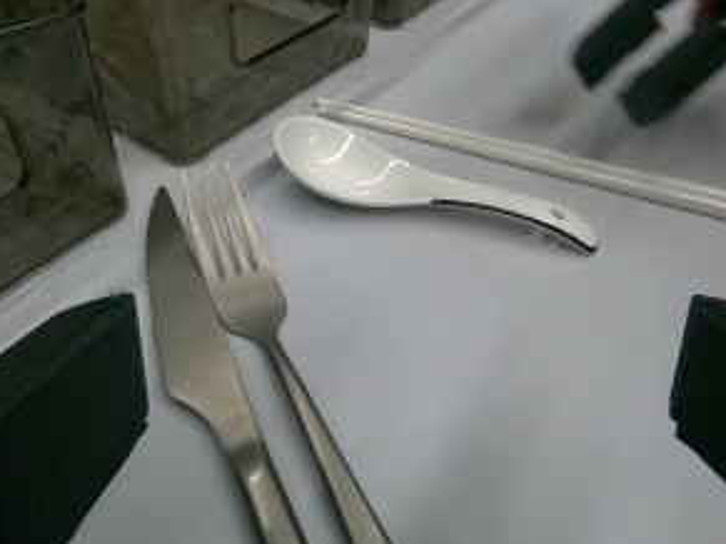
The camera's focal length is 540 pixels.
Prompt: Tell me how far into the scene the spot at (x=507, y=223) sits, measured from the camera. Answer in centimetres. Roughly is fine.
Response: Depth: 23 cm.

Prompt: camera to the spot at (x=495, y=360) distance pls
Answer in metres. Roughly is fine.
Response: 0.18 m or so.

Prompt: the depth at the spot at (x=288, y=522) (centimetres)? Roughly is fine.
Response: It's roughly 14 cm from the lens.

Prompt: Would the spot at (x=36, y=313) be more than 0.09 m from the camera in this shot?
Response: Yes

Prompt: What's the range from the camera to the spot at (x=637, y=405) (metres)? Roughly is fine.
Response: 0.17 m from the camera.

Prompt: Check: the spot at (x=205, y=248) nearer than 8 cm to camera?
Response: No

